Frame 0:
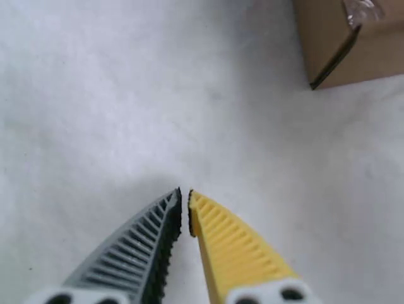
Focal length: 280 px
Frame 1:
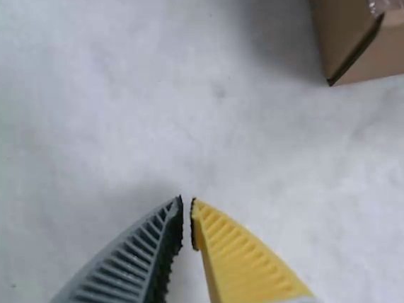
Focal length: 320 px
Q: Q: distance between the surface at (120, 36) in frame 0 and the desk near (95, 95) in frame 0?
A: approx. 4.4 centimetres
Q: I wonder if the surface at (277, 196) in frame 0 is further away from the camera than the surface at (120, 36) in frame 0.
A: no
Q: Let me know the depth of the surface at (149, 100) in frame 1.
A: approx. 17.9 centimetres
